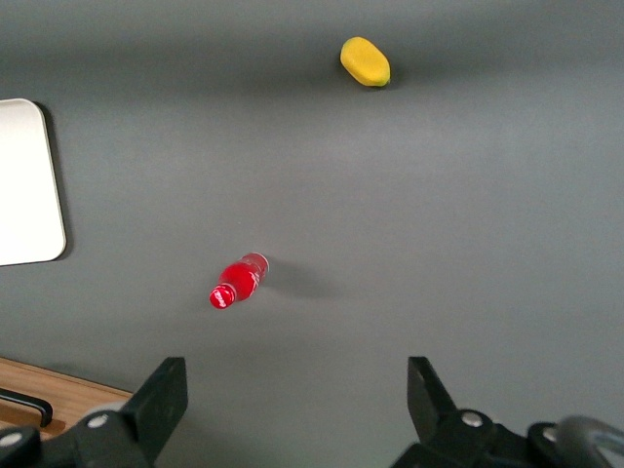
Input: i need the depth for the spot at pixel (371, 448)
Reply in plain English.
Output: The range from the camera to the spot at pixel (371, 448) is 67.0 cm.
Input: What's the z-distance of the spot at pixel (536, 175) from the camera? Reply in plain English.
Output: From the lens, the spot at pixel (536, 175) is about 58.5 cm away.
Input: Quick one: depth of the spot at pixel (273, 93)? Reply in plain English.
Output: The z-distance from the camera to the spot at pixel (273, 93) is 58.0 cm.
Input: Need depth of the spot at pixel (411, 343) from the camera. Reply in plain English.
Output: From the viewpoint of this photo, the spot at pixel (411, 343) is 63.6 cm away.
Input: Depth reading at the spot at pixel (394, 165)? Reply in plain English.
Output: The distance from the camera to the spot at pixel (394, 165) is 58.9 cm.
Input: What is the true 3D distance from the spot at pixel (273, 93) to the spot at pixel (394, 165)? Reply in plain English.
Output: The real-world distance between the spot at pixel (273, 93) and the spot at pixel (394, 165) is approximately 21.2 cm.
